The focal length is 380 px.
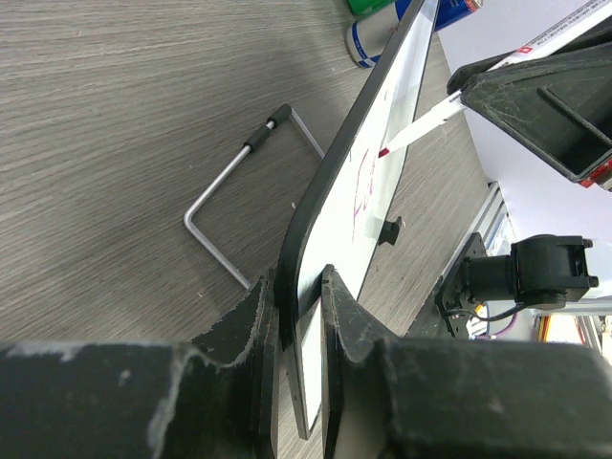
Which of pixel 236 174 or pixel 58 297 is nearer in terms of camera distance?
pixel 58 297

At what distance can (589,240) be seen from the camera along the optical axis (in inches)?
17.34

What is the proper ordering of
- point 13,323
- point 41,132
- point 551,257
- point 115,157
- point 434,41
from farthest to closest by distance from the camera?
point 434,41
point 551,257
point 115,157
point 41,132
point 13,323

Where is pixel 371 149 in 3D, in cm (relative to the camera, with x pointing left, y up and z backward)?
(-3.1, 3.9, -17.9)

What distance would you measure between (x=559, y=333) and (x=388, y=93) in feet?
2.943

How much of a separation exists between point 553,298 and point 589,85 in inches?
13.47

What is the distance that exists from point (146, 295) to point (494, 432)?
0.217 metres

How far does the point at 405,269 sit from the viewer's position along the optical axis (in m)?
0.439

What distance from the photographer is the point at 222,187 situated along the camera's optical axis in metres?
0.268

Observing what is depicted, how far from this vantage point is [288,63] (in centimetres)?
34.6

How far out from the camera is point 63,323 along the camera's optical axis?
7.27 inches

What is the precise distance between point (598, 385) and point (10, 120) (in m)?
0.239

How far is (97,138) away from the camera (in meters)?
0.212

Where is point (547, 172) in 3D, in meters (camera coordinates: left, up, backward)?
(-0.446, 0.110, -0.690)

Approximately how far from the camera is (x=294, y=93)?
34.4 centimetres

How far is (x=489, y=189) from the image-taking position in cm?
72.4
